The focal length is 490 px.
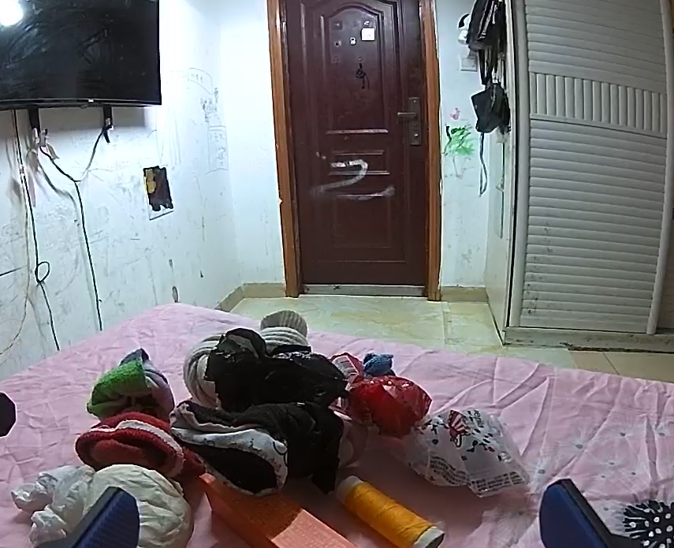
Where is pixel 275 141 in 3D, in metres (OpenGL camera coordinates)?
(-0.339, 0.751, -2.640)

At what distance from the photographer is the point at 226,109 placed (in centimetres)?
261.2

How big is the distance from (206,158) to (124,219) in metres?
0.813

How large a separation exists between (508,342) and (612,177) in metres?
0.910

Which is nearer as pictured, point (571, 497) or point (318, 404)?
point (571, 497)

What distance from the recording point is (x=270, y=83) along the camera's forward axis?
255.2 cm

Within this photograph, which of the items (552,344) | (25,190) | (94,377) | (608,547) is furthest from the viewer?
(552,344)

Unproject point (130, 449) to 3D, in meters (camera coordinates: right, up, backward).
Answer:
(-0.103, -0.083, -0.212)

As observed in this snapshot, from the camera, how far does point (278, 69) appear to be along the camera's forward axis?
99.12 inches

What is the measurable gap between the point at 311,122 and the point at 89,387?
247.4 centimetres

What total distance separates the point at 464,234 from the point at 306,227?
0.903 metres

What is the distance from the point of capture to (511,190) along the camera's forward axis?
197.3cm

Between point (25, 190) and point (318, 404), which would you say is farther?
point (25, 190)

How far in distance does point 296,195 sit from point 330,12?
3.602 ft

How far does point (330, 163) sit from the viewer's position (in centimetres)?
269.1

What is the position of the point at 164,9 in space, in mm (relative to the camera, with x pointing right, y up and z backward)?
(-749, 1212, -1839)

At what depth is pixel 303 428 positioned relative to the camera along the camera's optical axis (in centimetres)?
21.8

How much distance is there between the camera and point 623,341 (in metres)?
2.010

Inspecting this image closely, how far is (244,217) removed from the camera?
110.18 inches

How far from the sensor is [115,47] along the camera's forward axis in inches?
56.58

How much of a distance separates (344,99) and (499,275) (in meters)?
1.263

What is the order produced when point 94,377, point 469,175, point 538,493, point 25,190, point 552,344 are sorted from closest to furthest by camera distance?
point 538,493 → point 94,377 → point 25,190 → point 552,344 → point 469,175

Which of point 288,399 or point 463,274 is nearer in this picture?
point 288,399
